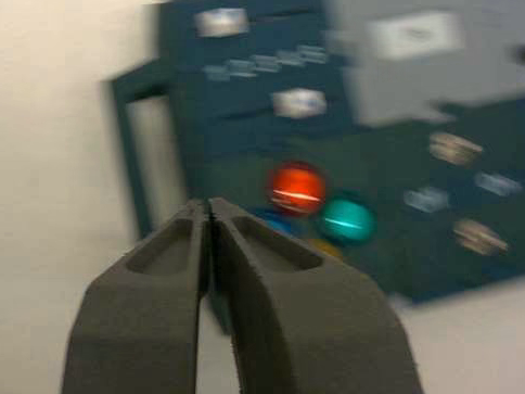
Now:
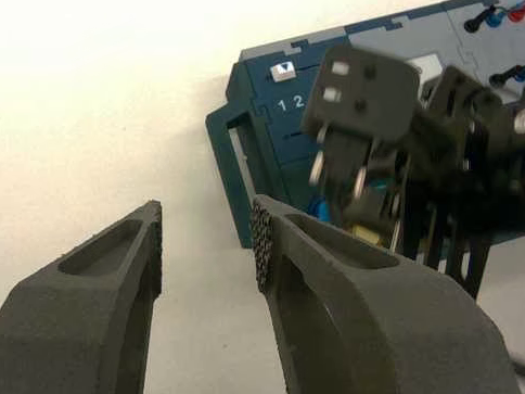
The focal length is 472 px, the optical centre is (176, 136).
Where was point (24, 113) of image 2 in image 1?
out of view
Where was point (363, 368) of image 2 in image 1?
on the gripper
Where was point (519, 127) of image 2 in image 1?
moved
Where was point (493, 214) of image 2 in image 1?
moved
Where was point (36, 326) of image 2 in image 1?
on the gripper
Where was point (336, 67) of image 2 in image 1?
moved
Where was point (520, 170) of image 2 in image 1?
moved
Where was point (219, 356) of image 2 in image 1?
hidden
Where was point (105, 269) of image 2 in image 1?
on the gripper
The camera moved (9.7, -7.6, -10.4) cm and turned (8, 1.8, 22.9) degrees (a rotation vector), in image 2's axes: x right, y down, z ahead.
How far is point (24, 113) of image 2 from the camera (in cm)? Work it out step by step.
Match in image 1: out of view, so can't triangulate
Depth by eye: about 49.9 cm
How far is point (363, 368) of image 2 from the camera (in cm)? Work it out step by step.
Match in image 1: it moves with the camera, so can't triangulate
Depth by eye: about 7.4 cm
